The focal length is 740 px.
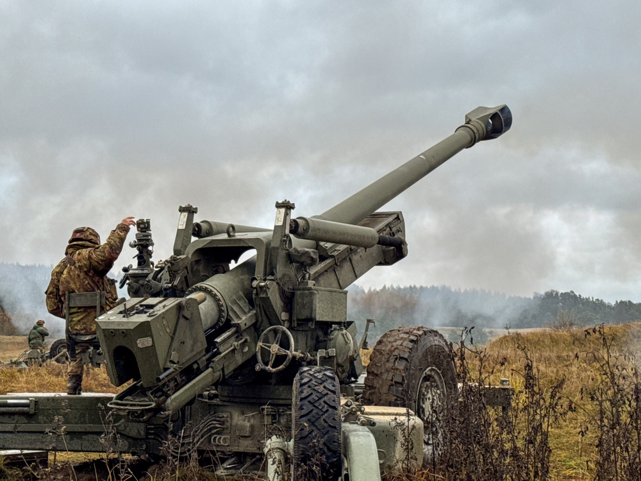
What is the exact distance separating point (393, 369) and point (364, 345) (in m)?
0.97

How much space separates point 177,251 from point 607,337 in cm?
1109

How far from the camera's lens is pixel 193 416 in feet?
21.4

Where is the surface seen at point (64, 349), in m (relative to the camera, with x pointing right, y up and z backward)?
(-5.61, -2.39, -16.23)

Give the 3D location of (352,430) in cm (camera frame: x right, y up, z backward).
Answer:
(22, -126, -495)

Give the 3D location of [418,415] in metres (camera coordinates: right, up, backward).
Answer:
(0.97, -1.72, -7.29)

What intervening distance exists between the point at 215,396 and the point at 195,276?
110 centimetres

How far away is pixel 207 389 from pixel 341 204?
2.60 metres

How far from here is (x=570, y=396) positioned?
33.9 feet

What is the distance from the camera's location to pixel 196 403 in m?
6.55

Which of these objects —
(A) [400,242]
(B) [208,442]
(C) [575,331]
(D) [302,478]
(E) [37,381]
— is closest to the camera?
(D) [302,478]

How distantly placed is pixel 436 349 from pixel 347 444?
3090 mm

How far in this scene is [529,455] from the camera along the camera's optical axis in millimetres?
4773

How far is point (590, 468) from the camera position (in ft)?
21.1

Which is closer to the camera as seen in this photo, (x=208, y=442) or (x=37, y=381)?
(x=208, y=442)

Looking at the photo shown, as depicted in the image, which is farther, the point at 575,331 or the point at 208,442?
the point at 575,331

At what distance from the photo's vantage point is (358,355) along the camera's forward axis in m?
7.54

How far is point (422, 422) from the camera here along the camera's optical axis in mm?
5844

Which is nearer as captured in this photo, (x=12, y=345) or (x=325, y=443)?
(x=325, y=443)

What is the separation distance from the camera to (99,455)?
7.67 m

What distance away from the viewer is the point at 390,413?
601 centimetres

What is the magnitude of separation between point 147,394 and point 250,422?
1.06 m

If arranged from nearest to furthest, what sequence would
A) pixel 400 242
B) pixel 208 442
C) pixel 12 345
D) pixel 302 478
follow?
pixel 302 478, pixel 208 442, pixel 400 242, pixel 12 345
